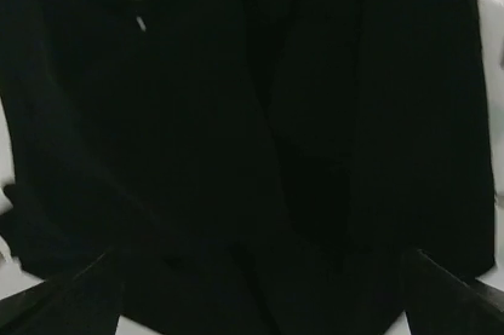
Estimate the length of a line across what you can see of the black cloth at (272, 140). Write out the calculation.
Real size ~ 17.1 cm
Edges: (15, 163), (488, 121)
Apparent size = sqrt((488 - 15)**2 + (163 - 121)**2) = 475 px
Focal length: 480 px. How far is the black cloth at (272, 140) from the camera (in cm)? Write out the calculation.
Depth = focal length * real size / apparent size = 480 * 17.1 / 475 = 17.3 cm
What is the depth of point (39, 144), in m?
0.177
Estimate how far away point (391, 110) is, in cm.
14.8
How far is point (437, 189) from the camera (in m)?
0.158
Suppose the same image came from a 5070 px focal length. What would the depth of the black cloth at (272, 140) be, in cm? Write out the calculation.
Depth = focal length * real size / apparent size = 5070 * 17.1 / 475 = 182.5 cm
